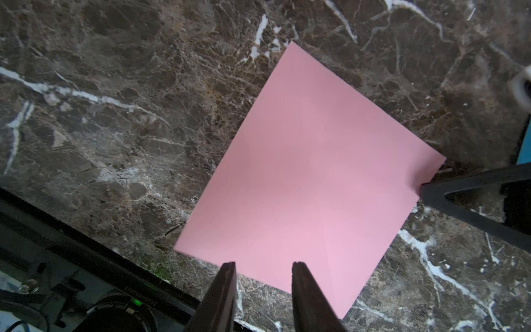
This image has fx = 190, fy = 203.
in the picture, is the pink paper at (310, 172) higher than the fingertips yes
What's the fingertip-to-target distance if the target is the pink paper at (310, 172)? 11.3 centimetres
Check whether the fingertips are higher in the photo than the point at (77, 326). yes
